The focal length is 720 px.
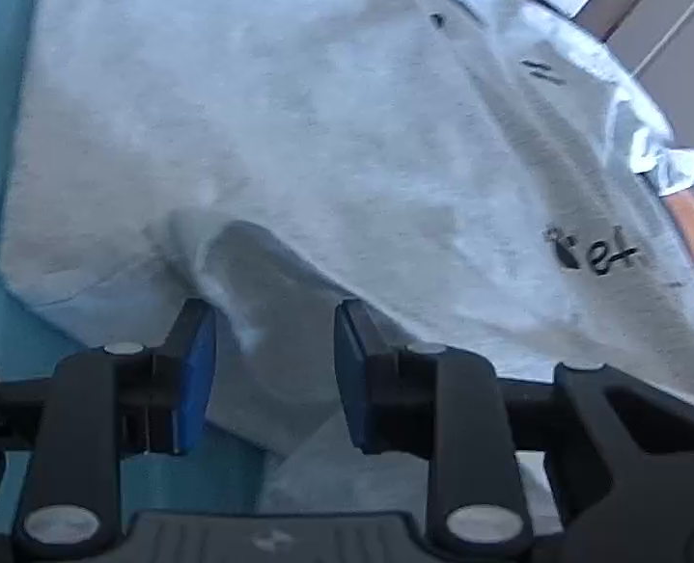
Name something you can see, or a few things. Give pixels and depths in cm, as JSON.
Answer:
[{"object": "light grey T-shirt", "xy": [307, 92], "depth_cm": 34.6}]

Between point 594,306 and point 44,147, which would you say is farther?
point 594,306

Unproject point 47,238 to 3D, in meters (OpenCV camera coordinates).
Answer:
(-0.094, -0.012, 0.216)

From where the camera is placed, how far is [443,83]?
0.412m

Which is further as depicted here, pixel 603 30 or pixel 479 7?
pixel 603 30

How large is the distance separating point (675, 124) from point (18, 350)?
1.717 m

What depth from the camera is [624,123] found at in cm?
53.2

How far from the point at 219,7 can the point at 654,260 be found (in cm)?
29.2

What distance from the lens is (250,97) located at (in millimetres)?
319

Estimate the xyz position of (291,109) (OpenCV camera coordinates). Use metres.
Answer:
(-0.026, -0.080, 0.329)

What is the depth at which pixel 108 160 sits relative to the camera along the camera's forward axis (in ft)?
0.822

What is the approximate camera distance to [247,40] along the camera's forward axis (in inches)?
13.63

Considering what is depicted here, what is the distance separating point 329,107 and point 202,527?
30.3 centimetres

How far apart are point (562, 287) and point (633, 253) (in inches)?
2.98

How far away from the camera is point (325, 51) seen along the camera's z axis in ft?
1.232

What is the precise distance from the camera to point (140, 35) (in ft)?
0.996

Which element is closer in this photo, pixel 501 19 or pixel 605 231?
pixel 605 231

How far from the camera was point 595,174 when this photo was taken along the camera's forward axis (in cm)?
43.8
